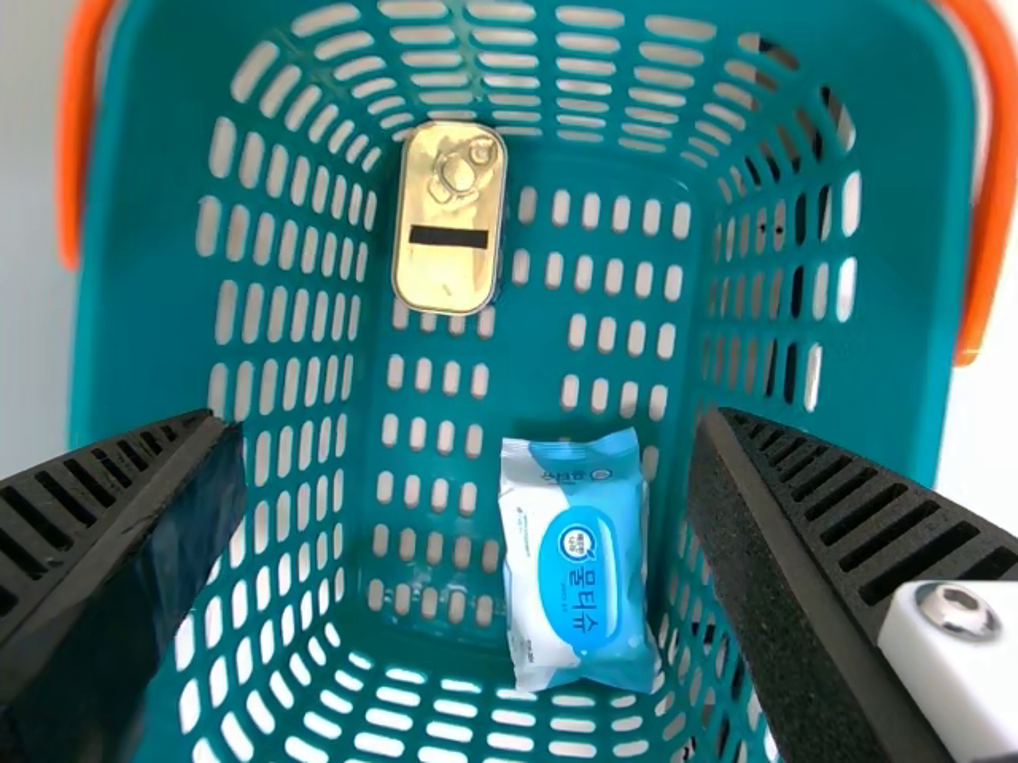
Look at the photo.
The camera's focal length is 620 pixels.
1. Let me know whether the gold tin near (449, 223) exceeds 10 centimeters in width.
No.
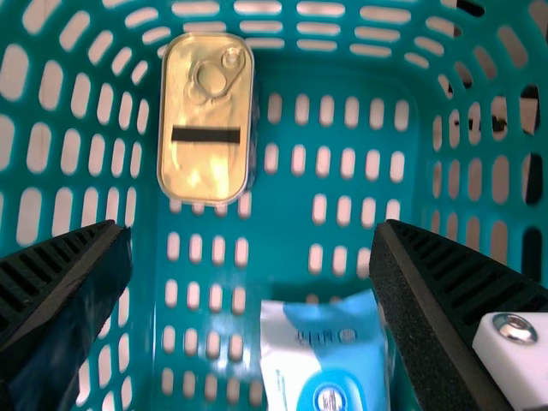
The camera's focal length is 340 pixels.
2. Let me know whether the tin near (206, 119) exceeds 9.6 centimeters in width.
No.
